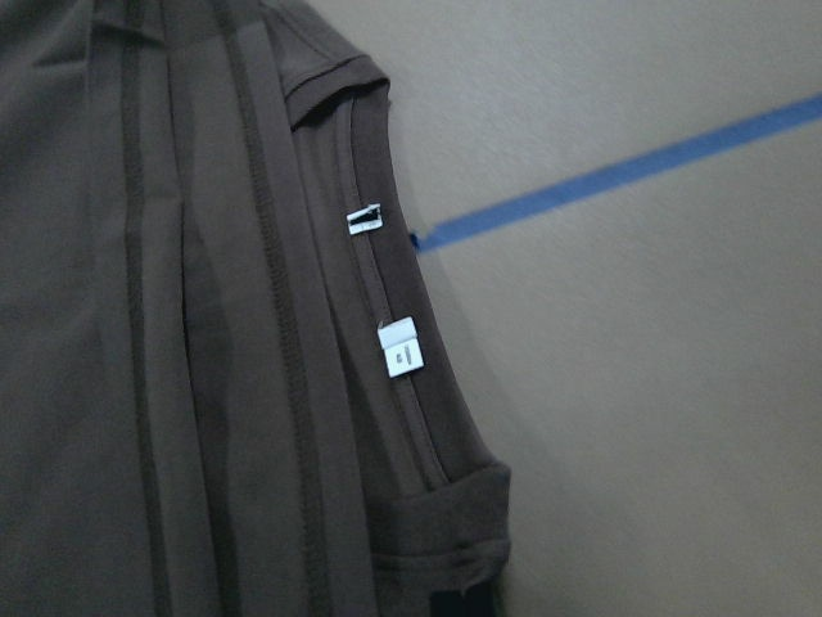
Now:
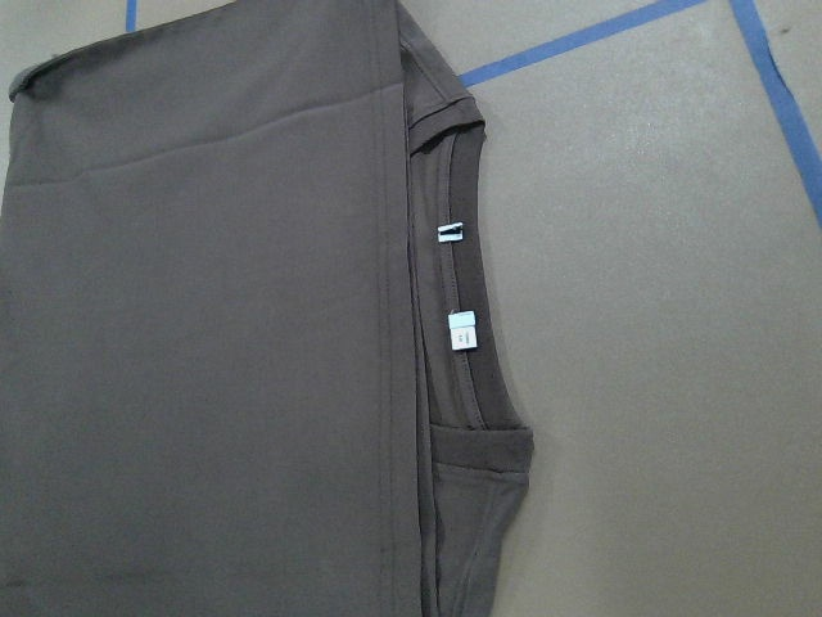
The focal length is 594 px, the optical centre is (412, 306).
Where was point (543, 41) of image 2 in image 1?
out of view
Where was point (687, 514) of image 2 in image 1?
out of view
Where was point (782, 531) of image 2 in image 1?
out of view
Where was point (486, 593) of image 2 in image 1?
out of view
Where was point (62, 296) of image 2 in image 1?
out of view
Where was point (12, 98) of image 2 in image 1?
out of view
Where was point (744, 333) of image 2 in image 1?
out of view
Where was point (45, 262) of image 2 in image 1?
out of view
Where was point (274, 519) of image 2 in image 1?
out of view
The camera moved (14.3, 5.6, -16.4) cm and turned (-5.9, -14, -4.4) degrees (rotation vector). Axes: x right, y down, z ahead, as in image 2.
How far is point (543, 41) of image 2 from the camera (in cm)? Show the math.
Same point in image 1: out of view, so can't triangulate
Depth ≈ 33.1 cm
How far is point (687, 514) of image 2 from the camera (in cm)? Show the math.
Same point in image 1: out of view, so can't triangulate
Depth ≈ 24.1 cm
